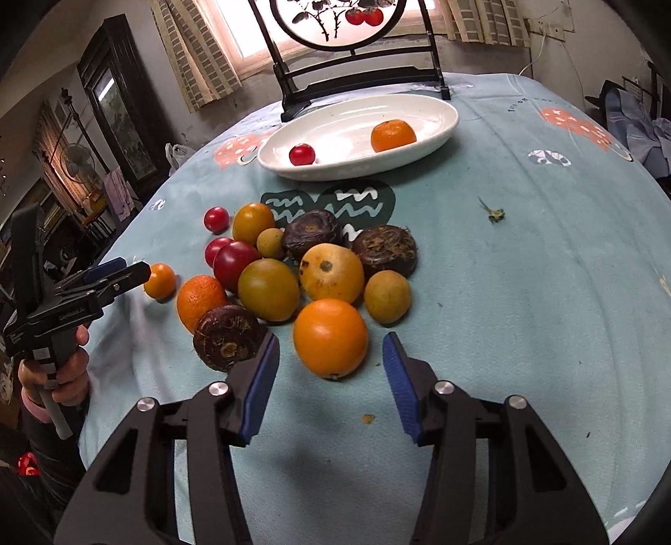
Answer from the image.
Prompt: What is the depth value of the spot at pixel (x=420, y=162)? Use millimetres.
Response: 236 mm

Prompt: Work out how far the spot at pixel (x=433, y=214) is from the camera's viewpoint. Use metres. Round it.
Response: 0.18 m

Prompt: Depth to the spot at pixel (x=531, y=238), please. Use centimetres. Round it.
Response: 14 cm

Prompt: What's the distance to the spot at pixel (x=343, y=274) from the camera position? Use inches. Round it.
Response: 5 in

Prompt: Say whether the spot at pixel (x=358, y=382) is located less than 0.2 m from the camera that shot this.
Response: Yes

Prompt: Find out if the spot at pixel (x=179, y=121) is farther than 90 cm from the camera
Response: Yes

